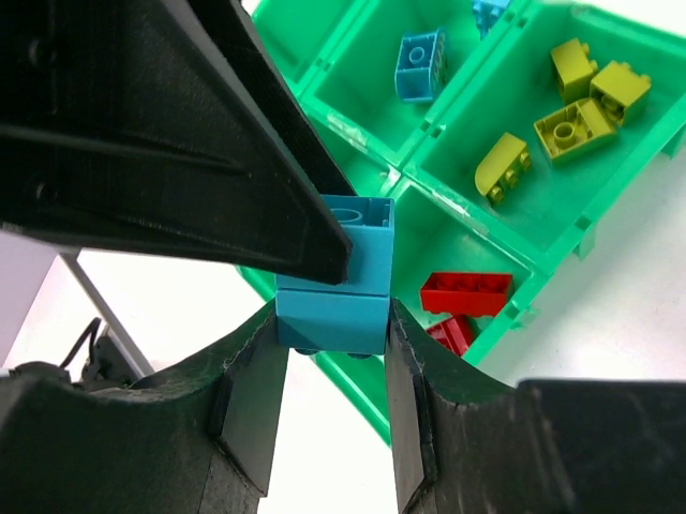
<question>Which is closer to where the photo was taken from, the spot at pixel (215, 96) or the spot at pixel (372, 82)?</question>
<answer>The spot at pixel (215, 96).</answer>
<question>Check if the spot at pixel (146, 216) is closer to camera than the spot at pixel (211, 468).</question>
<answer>No.</answer>
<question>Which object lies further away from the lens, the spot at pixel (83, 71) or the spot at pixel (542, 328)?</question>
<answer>The spot at pixel (542, 328).</answer>
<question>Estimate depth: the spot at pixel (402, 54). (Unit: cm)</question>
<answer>Approximately 35.5cm.</answer>
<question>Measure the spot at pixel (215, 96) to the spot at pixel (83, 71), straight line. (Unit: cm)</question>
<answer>Approximately 2.9cm.</answer>
